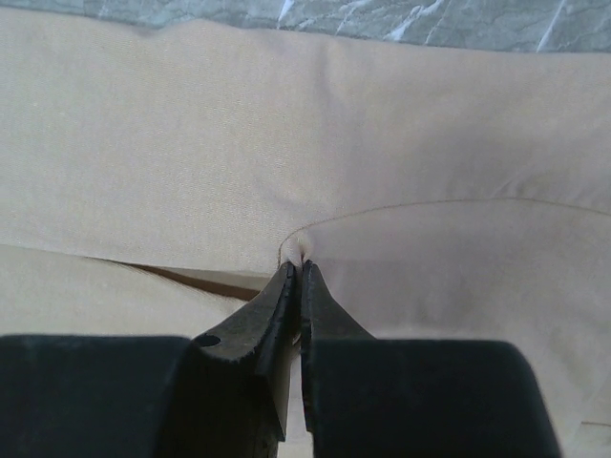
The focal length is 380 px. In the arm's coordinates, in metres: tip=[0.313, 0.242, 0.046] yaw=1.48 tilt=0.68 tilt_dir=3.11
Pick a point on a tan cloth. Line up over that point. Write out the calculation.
Tan cloth: pixel (440, 176)
Where the gripper would land: (306, 253)
Offset right in the picture: about 0.062 m
Offset up in the picture: about 0.036 m
Picture right, in the arm's axes = (cos(yaw), sin(yaw)) = (cos(1.48), sin(1.48)) = (0.091, 0.996)
Picture up, in the arm's axes = (-sin(yaw), cos(yaw)) = (-0.996, 0.091)
Move = offset right * picture right + offset up * picture up = 0.062 * (0.091, 0.996) + 0.036 * (-0.996, 0.091) = (-0.030, 0.065) m
Target = tip + move = (0.313, 0.242) + (-0.030, 0.065) = (0.283, 0.307) m
Length of the move = sqrt((-0.030)^2 + 0.065^2) = 0.072 m
Lined up to begin with (within 0.02 m)? 0.072 >= 0.02, so no
